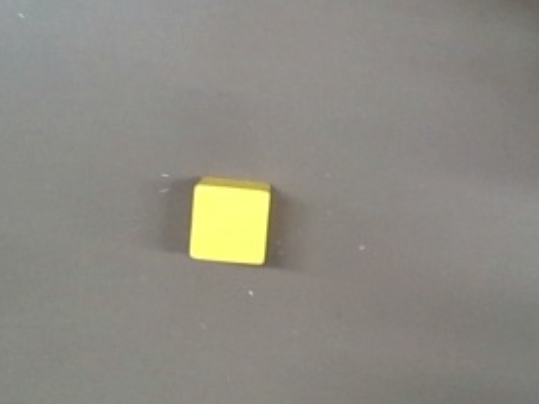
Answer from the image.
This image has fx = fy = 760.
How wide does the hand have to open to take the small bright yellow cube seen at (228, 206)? Roughly 4.9 centimetres.
